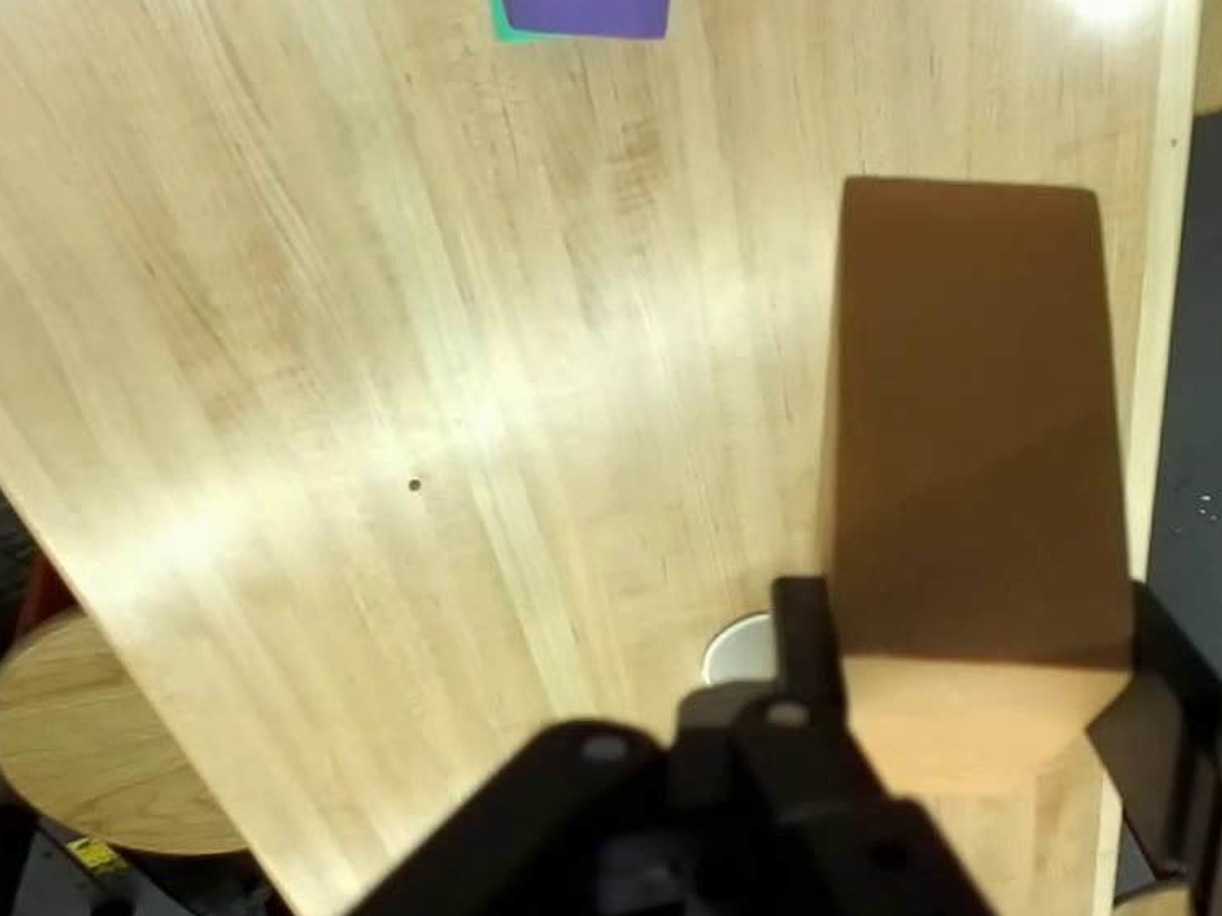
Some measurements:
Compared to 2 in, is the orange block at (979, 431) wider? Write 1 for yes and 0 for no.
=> 0
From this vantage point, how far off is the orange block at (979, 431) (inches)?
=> 6.5 in
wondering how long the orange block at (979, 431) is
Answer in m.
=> 0.094 m
